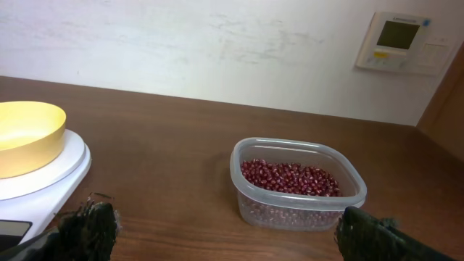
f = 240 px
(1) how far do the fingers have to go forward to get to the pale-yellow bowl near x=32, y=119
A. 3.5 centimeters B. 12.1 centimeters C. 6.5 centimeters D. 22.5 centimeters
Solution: D. 22.5 centimeters
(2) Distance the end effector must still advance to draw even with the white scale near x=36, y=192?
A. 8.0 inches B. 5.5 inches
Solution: B. 5.5 inches
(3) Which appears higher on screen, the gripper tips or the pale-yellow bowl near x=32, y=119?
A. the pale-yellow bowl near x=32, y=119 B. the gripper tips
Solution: A. the pale-yellow bowl near x=32, y=119
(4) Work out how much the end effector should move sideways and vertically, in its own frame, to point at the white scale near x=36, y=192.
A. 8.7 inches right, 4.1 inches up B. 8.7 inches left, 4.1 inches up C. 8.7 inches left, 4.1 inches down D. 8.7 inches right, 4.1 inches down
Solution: C. 8.7 inches left, 4.1 inches down
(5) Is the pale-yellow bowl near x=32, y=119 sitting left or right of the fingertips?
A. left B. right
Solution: A. left
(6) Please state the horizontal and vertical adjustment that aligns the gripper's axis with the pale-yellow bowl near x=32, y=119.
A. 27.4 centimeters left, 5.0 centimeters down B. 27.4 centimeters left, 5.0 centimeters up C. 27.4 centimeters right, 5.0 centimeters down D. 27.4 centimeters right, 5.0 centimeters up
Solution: A. 27.4 centimeters left, 5.0 centimeters down
